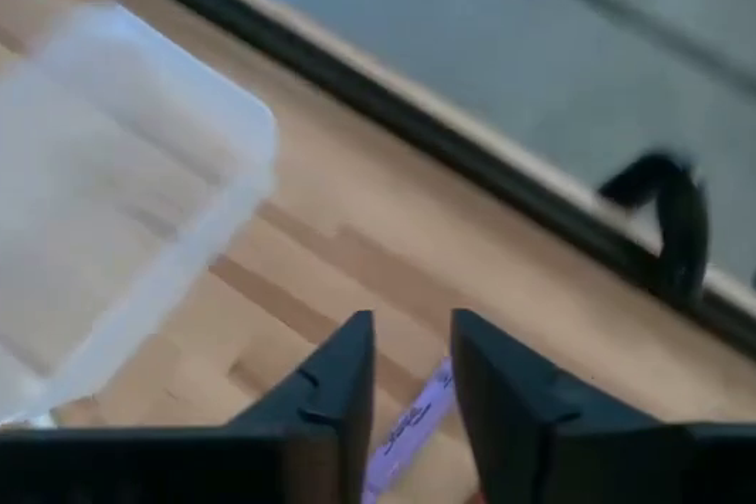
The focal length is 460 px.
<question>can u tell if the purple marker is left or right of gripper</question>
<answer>Right.</answer>
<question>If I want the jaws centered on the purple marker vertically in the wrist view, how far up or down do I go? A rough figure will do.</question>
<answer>0.13 m down.</answer>
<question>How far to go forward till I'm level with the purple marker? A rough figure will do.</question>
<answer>0.11 m.</answer>
